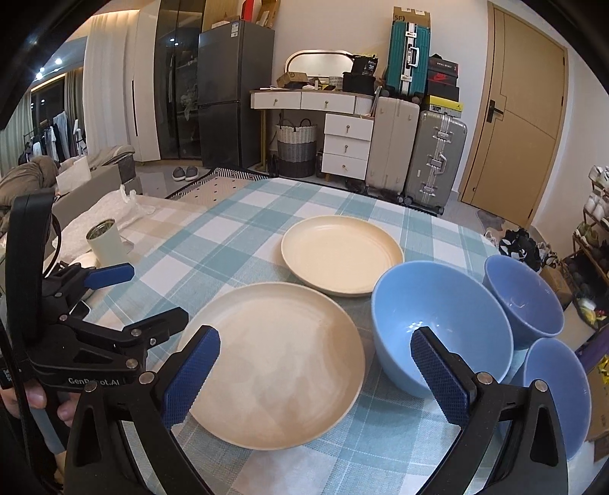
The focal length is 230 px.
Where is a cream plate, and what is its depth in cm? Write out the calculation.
Position in the image: (339, 255)
Opposite edges: (282, 255), (403, 255)
Size in pixels = 403 - 282 = 121 px
Actual size ≈ 21.3 cm
Depth = focal length · actual size / size in pixels = 230 · 21.3 / 121 = 40.5 cm
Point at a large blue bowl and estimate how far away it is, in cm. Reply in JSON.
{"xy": [415, 294], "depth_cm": 28.0}
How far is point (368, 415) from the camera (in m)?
0.211
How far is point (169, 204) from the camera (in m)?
0.724
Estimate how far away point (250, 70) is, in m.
1.488
